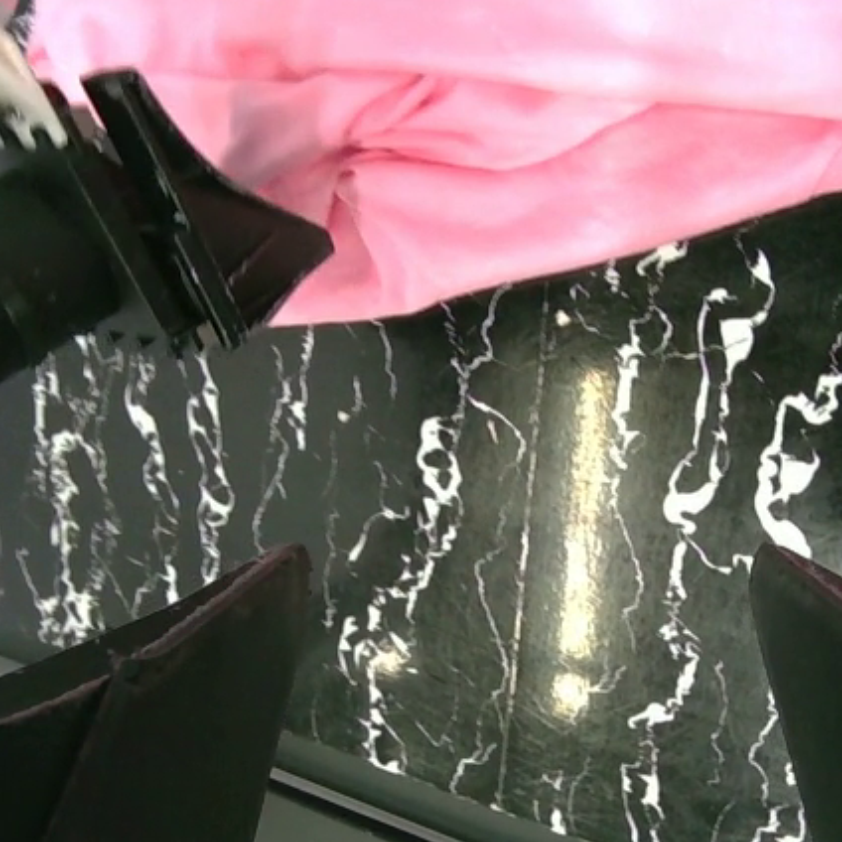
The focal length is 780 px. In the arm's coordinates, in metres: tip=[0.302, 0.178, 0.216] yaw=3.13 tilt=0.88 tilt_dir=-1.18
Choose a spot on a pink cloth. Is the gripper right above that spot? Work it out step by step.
Pink cloth: at (588, 98)
Spot straight below the gripper: (738, 470)
Error right in the picture ≈ -0.056 m
Error up in the picture ≈ 0.152 m
Picture right, in the arm's axes = (cos(yaw), sin(yaw)) = (cos(3.13), sin(3.13)) = (-1.000, 0.012)
Picture up, in the arm's axes = (-sin(yaw), cos(yaw)) = (-0.012, -1.000)
Move = error right × picture right + error up × picture up = -0.056 × (-1.000, 0.012) + 0.152 × (-0.012, -1.000) = (0.054, -0.153) m
Target = tip + move = (0.302, 0.178) + (0.054, -0.153) = (0.356, 0.025) m
Length of the move = √(0.054² + (-0.153)²) = 0.162 m
Lined up (within 0.02 m)? 0.162 ≥ 0.02, so no
